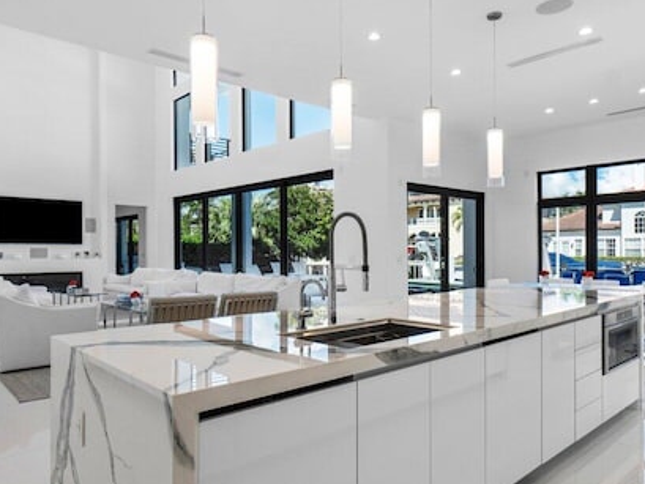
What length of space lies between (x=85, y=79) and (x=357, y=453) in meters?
12.1

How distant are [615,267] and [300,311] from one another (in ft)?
23.4

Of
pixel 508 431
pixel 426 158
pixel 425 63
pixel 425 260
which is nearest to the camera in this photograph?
pixel 508 431

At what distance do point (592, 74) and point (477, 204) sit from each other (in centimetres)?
353

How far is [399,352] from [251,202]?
9087 millimetres

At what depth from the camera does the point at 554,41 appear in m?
5.03

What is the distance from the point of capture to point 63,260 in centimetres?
1093

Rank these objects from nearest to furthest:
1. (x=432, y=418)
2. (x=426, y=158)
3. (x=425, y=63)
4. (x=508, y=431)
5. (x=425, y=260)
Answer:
(x=432, y=418) < (x=508, y=431) < (x=426, y=158) < (x=425, y=63) < (x=425, y=260)

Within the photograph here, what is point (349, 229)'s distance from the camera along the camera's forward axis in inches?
321

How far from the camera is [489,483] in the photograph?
209cm

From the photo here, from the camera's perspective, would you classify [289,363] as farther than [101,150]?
No

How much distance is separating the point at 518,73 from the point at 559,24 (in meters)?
1.18

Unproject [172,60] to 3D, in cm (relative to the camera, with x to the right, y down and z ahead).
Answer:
(-151, -182, 545)

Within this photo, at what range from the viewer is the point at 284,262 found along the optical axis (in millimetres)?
9541

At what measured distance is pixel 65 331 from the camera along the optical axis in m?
5.01

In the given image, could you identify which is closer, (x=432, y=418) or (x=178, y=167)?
(x=432, y=418)

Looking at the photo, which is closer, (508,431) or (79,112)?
(508,431)

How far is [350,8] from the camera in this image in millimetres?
4330

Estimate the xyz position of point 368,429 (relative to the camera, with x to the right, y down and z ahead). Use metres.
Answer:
(0.14, 0.57, 1.56)

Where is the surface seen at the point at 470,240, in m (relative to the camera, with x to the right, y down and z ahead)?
(2.55, -0.01, 9.09)

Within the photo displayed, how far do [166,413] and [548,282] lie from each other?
703cm

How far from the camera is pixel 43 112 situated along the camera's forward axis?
36.2 feet

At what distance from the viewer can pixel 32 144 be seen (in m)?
10.8
